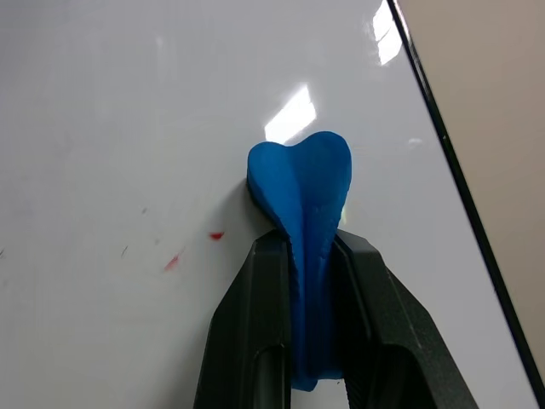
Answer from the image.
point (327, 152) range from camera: 4 inches
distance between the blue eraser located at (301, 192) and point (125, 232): 2 inches
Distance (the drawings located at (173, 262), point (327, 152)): 2 inches
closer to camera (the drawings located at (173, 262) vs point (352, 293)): Point (352, 293)
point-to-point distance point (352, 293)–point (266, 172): 2 inches
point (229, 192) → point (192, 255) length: 1 inch
